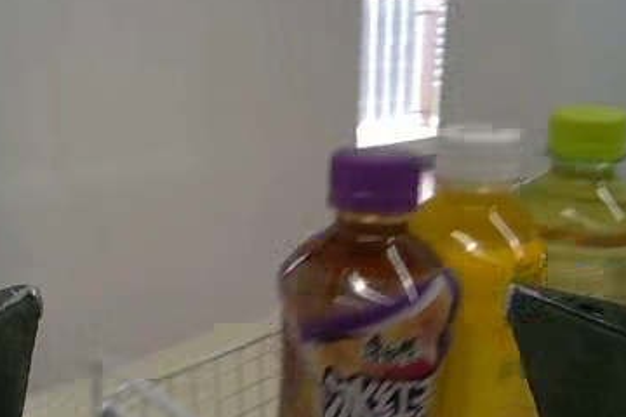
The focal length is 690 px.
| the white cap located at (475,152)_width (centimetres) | 2.9 |
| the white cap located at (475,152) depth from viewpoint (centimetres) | 24.4 |
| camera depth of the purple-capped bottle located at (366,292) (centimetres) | 20.7 |
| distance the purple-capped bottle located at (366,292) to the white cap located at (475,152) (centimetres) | 7.6 |
